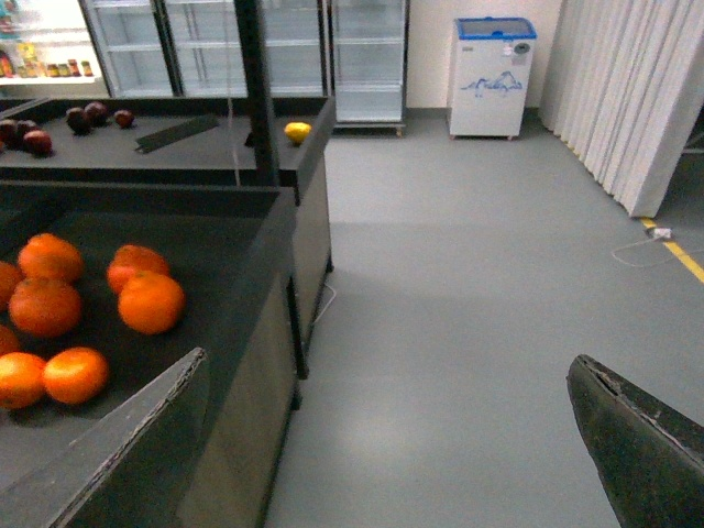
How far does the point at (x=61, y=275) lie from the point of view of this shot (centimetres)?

78.9 cm.

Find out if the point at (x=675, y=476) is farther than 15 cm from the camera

No.

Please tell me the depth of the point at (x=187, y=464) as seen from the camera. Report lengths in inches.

3.5 in.

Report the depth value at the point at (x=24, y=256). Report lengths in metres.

0.782 m.

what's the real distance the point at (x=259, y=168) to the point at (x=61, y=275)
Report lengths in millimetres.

453 mm.

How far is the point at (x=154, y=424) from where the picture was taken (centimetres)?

7.6 cm.

